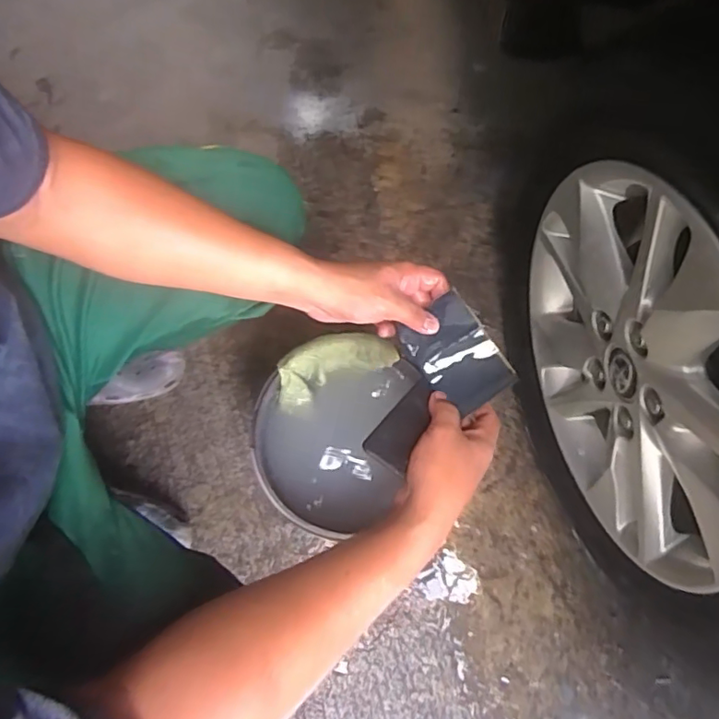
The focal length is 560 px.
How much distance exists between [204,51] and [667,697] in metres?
1.310

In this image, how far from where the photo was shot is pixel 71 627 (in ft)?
1.338

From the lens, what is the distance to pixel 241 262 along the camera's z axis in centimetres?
48.8

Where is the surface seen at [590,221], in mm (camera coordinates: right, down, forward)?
(244, -146, 588)

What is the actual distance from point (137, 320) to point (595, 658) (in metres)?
0.782

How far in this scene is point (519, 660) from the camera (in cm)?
81.1

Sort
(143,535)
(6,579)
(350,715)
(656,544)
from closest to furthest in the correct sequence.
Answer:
(6,579) → (143,535) → (656,544) → (350,715)

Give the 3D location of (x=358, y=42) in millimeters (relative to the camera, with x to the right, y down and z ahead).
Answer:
(-3, -583, 1025)

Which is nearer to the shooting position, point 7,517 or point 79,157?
point 7,517

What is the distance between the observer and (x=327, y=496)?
652 millimetres

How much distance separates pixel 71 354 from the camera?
524mm

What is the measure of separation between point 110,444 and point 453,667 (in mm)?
607

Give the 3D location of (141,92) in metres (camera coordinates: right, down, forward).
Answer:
(-0.394, -0.482, 1.005)

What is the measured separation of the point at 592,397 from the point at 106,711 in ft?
1.875

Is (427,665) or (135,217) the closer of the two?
(135,217)

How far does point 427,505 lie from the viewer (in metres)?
0.438

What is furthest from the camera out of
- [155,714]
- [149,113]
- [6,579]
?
[149,113]

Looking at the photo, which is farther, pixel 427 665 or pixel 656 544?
pixel 427 665

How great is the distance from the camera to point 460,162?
97.8cm

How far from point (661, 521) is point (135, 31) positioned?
3.841ft

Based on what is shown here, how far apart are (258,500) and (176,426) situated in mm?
171

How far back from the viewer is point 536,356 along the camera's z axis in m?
0.808

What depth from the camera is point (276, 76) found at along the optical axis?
1016 mm
